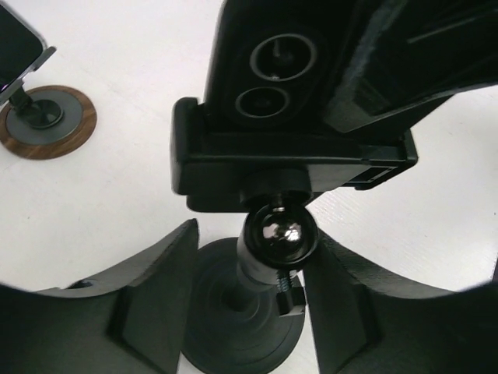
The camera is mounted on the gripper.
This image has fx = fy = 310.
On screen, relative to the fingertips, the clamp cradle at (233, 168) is higher.
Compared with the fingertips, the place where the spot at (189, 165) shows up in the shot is higher.
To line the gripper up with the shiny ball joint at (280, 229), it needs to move 1.1 cm right.
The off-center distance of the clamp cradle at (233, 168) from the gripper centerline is 0.4 cm left.
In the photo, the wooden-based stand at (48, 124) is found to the left of the gripper.
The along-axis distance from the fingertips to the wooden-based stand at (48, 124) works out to 15.9 cm.
